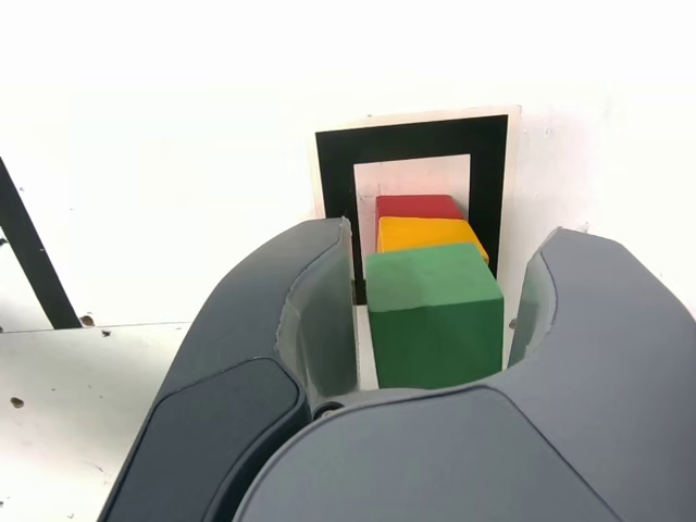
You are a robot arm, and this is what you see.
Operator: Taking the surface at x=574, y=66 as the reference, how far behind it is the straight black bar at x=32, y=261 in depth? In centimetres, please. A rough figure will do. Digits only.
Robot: 5
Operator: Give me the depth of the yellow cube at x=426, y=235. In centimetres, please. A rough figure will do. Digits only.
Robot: 18
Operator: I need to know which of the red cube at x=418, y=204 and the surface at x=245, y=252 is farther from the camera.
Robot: surface at x=245, y=252
